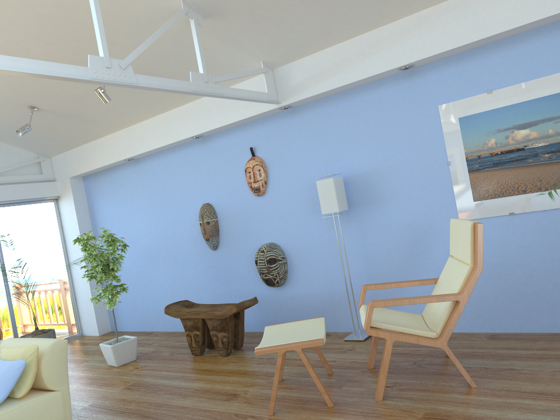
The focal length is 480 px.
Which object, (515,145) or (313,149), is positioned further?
(313,149)

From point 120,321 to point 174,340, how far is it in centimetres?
147

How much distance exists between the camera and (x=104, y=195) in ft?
21.5

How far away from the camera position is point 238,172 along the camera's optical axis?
5150 millimetres

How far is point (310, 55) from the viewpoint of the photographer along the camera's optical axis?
426 centimetres

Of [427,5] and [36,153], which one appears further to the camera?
[36,153]

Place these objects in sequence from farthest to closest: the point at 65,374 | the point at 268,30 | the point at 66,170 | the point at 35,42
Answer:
the point at 66,170 → the point at 35,42 → the point at 268,30 → the point at 65,374

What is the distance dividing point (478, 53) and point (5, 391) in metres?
4.06

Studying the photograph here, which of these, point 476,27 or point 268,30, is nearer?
point 476,27

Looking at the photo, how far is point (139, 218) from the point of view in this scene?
243 inches

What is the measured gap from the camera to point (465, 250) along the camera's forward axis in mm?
3077

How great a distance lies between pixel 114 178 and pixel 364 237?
362cm

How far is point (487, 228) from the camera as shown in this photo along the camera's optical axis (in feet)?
12.4

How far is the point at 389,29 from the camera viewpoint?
3838mm

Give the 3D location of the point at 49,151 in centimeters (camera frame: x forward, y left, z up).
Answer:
(661, 314, 79)

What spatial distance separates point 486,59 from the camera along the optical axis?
11.9 feet

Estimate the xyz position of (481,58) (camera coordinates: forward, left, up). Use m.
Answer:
(3.66, -1.52, 1.15)

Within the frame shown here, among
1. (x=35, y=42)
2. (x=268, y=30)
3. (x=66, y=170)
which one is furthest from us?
(x=66, y=170)

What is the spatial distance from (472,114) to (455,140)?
0.23m

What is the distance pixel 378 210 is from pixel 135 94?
278 cm

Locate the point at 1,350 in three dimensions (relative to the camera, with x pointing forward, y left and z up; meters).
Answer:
(3.58, 2.05, -1.04)

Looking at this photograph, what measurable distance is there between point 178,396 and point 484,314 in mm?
2486

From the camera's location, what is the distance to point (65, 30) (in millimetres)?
4073
